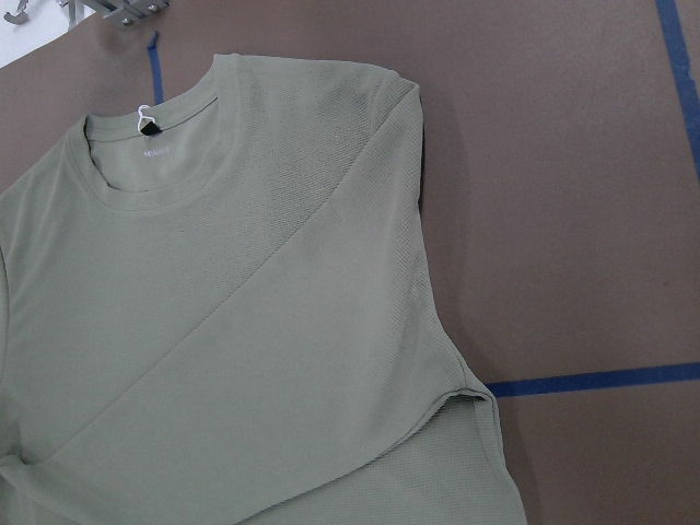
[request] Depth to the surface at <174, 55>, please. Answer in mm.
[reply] Roughly 465 millimeters
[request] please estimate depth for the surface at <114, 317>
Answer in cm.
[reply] Roughly 47.1 centimeters
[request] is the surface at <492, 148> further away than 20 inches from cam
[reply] No
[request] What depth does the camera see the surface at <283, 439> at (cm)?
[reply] Roughly 39.0 centimeters
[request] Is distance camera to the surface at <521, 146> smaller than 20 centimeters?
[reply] No
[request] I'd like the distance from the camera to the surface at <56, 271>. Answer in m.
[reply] Roughly 0.507 meters
